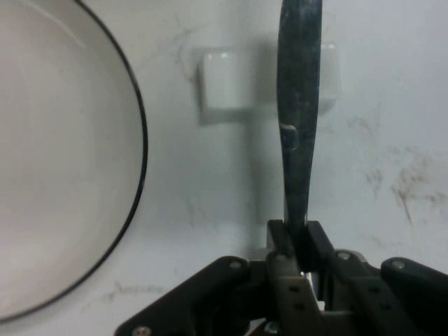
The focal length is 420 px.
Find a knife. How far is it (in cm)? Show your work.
Position in the image: (299, 125)
Opposite edges: (278, 116), (317, 118)
Span in the image = √((317 - 278)² + (118 - 116)²) = 39 px
Actual span ≈ 1.5 cm
Depth = focal length × actual span / span in the image = 420 × 1.5 / 39 = 16.2 cm
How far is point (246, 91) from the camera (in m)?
0.215
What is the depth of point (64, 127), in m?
0.222
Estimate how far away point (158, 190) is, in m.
0.227
